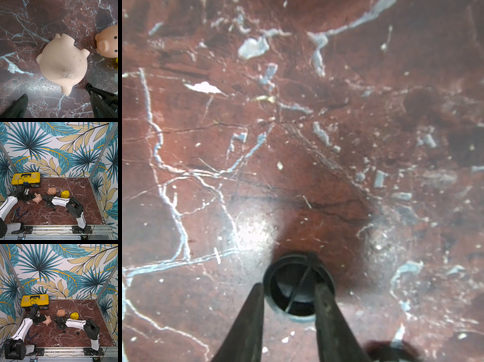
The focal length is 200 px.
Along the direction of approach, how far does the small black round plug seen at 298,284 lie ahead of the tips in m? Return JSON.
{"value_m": 0.007}
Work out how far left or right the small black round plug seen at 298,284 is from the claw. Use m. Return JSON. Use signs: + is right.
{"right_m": 0.004}
